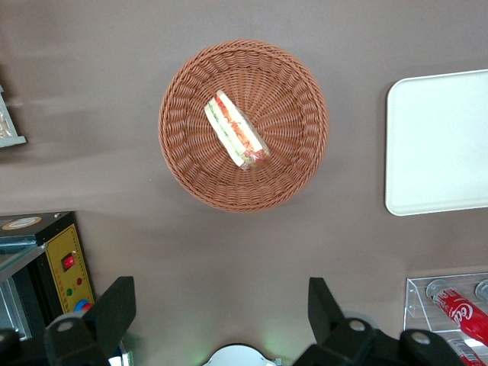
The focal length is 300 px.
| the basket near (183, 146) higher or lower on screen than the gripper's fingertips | higher |
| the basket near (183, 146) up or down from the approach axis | up |
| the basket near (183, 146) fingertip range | 0.421 m |
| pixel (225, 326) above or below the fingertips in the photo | below |
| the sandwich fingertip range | 0.334 m |
